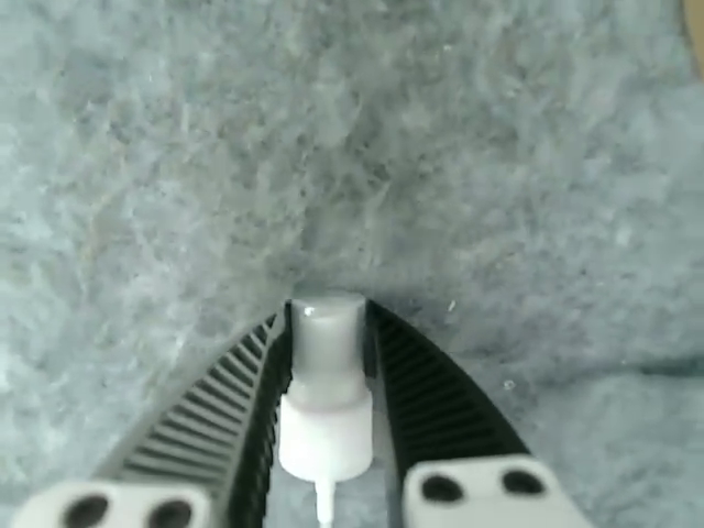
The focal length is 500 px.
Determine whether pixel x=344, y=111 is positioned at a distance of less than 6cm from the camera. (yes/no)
No
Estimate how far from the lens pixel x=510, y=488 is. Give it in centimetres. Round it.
8cm
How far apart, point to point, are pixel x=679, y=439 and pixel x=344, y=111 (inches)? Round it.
5in
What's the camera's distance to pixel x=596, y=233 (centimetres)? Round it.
11cm
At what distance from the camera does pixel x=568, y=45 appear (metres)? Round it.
0.10m
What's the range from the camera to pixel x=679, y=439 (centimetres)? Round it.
13cm
